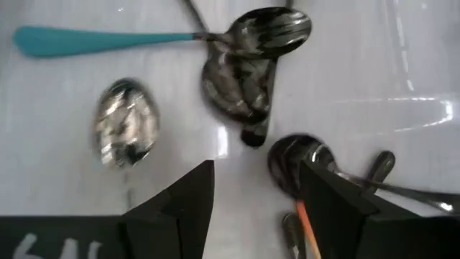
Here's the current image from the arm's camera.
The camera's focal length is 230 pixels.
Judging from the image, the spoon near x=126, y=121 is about 5.4 cm long.
